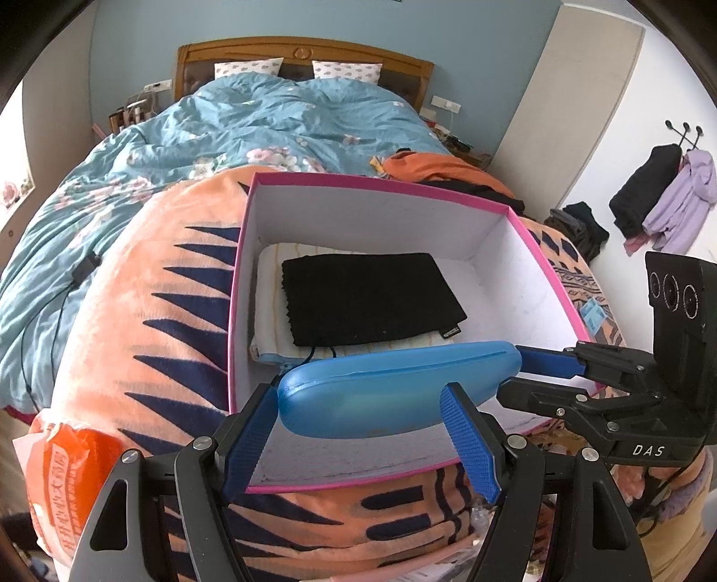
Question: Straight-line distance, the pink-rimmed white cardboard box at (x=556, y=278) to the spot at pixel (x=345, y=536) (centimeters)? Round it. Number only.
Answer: 30

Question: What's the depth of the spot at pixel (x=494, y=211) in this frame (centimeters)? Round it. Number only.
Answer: 28

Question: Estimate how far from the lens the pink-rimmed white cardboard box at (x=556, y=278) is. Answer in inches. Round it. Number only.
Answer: 9

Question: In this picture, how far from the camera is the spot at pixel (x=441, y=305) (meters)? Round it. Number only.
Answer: 0.26

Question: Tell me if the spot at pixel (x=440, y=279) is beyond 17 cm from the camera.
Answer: yes

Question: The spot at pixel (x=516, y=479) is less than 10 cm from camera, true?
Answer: yes

